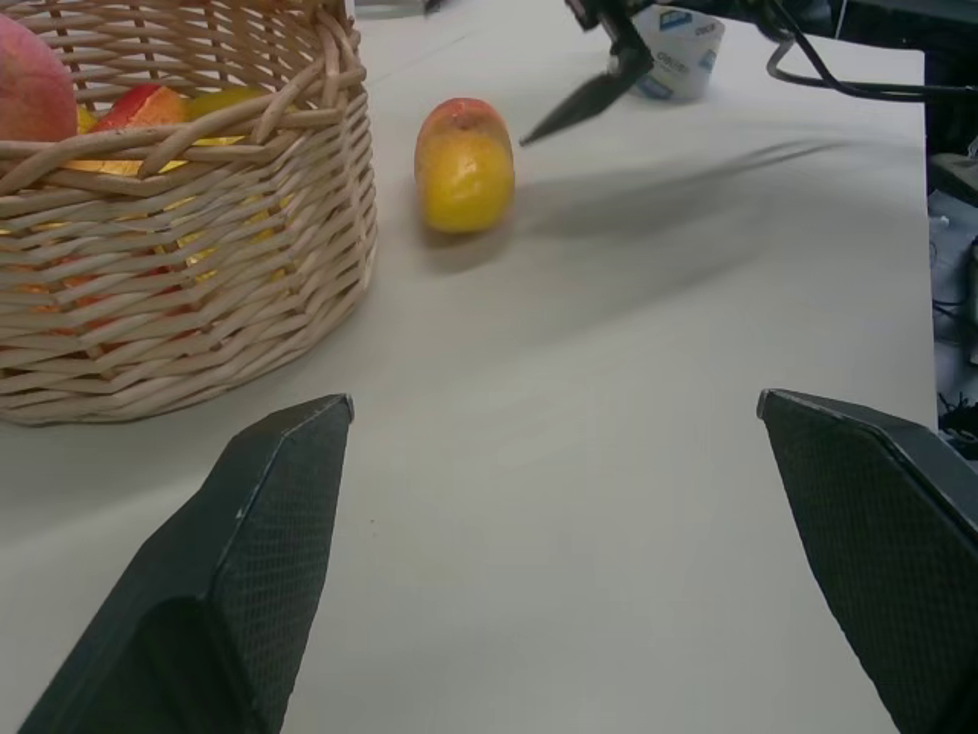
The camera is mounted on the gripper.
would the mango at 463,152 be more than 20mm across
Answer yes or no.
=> Yes
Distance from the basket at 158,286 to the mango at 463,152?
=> 164mm
